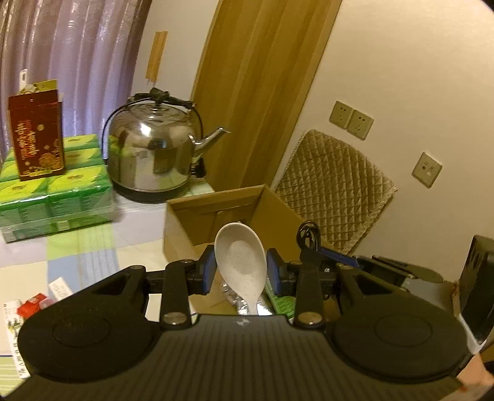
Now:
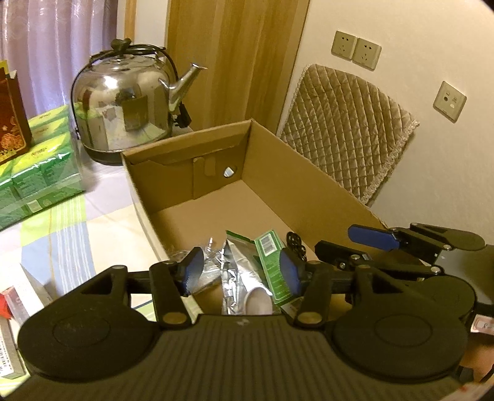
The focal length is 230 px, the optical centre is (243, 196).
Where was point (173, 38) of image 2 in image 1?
[199, 93]
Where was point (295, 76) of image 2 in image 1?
[294, 138]
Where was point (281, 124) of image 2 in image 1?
[275, 179]
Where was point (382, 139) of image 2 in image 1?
[364, 201]
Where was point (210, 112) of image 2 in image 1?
[218, 163]
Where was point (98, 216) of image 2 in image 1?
[126, 246]
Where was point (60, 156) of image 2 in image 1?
[99, 188]
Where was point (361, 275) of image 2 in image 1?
on the gripper
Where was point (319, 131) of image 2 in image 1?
[310, 190]
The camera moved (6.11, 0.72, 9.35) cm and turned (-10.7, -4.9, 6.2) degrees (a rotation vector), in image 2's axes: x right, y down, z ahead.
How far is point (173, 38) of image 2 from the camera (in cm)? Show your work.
Match in image 1: (199, 93)
Lens distortion: too large to triangulate
Depth by eye ≈ 45.0 cm
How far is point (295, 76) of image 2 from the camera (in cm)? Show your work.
Match in image 1: (294, 138)
Lens distortion: too large to triangulate
Depth by eye ≈ 77.5 cm
